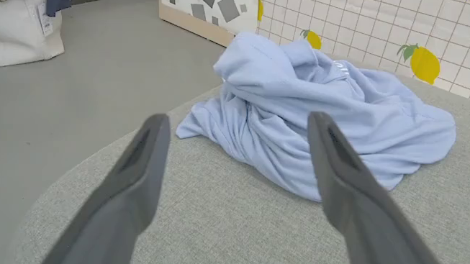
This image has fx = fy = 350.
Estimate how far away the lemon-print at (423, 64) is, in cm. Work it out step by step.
True span ≈ 12.1 cm
Endpoints: (404, 45), (436, 77)
Span in pixels = √((436 − 404)² + (77 − 45)²) = 45 px
Distance from the camera = focal length × true span ÷ span in pixels = 350 × 12.1 ÷ 45 = 94.1 cm
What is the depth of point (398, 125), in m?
0.324
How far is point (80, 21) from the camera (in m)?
1.604
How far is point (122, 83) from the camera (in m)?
1.170
